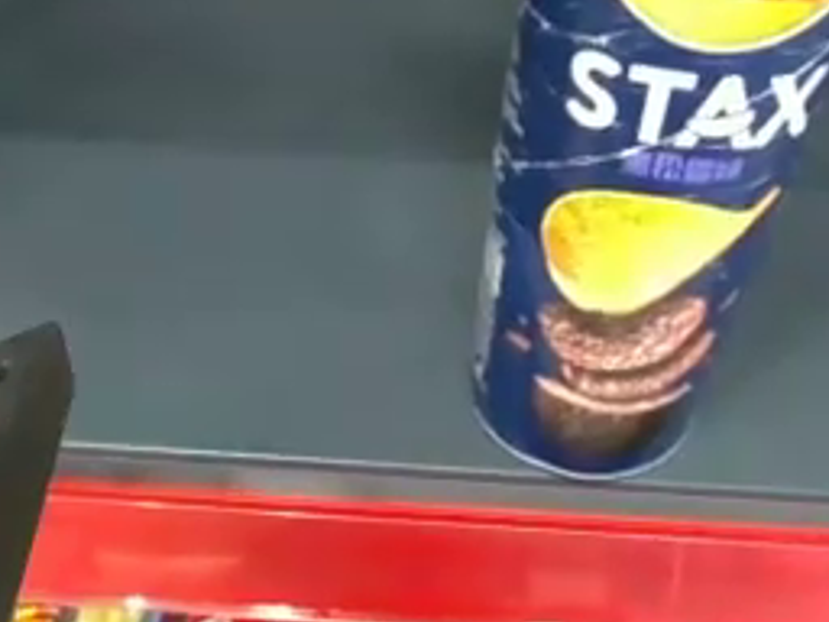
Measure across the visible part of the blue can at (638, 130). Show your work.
Physical size: about 6.1 cm
Opposite edges: (504, 110), (796, 154)
Size in pixels = sqrt((796 - 504)^2 + (154 - 110)^2) = 295 px
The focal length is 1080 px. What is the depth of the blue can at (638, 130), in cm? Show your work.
Depth = focal length * physical size / size in pixels = 1080 * 6.1 / 295 = 22.3 cm
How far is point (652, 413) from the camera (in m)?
0.28
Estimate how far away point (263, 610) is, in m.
0.31
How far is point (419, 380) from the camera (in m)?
0.33
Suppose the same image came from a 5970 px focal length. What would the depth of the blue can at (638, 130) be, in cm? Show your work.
Depth = focal length * physical size / size in pixels = 5970 * 6.1 / 295 = 123.4 cm
